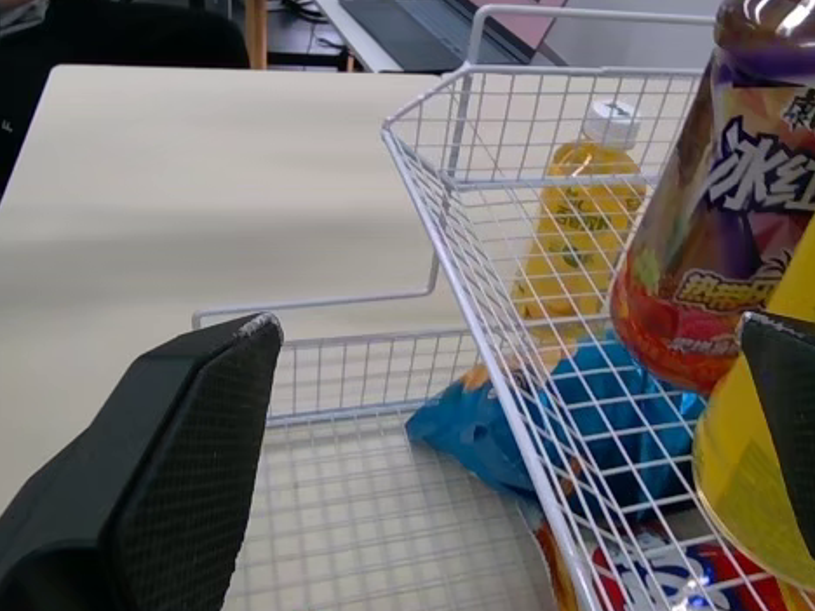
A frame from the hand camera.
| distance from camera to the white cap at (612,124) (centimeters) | 35.4 |
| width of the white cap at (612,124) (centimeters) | 2.7 |
